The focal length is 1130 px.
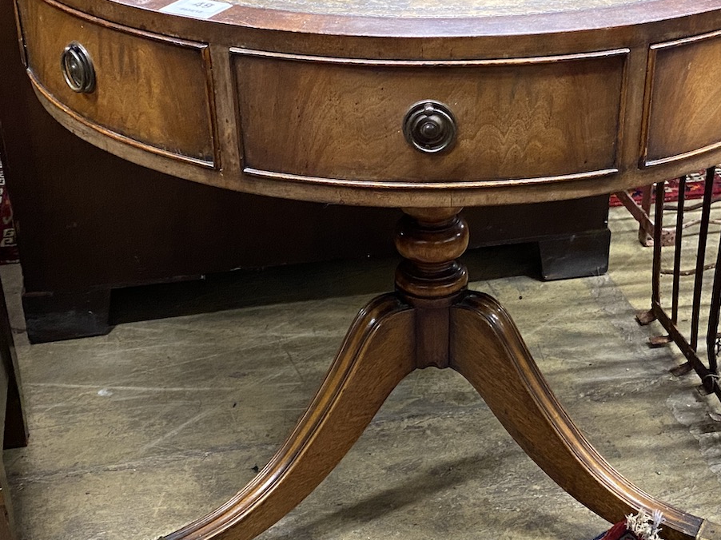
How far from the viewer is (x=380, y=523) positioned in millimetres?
1758

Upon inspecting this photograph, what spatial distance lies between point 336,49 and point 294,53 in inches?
1.7

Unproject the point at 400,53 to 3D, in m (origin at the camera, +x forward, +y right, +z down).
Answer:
(1.03, 0.04, -0.20)

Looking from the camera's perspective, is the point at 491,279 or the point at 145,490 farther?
the point at 491,279

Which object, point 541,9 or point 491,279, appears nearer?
point 541,9

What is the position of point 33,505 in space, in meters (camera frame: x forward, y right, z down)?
(1.84, -0.52, 0.37)

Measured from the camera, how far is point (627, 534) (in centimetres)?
165

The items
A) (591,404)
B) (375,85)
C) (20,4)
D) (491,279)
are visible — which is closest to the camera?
(375,85)

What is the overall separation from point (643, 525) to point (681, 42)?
2.65 feet

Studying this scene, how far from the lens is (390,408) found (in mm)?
2024

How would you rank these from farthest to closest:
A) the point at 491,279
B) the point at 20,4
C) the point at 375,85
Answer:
the point at 491,279 > the point at 20,4 > the point at 375,85

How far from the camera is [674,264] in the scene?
221 cm

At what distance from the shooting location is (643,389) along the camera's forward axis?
2.05m

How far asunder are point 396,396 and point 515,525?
0.40m

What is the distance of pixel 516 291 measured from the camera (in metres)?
2.39

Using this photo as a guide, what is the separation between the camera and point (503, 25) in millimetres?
1031

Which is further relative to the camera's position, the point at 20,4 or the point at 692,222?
the point at 692,222

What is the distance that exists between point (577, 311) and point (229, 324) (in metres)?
0.71

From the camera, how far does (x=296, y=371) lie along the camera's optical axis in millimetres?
2165

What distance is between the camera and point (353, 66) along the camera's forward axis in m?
1.05

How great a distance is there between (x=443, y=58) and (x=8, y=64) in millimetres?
1223

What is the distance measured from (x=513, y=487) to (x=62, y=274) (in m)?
0.98

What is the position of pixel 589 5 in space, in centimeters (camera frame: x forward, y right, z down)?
(107, 22, -25)
